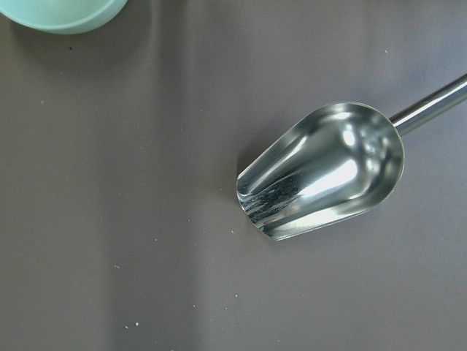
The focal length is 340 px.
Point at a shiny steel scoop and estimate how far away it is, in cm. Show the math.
Pixel: (336, 164)
Edges: (340, 103), (376, 205)
Span in the image = √((376 − 340)² + (205 − 103)²) = 108 px
Real span ≈ 9.1 cm
Depth = focal length × real span / span in the image = 340 × 9.1 / 108 = 28.6 cm
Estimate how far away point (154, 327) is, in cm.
33.2
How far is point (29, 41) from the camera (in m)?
0.32
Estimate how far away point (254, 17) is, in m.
0.32
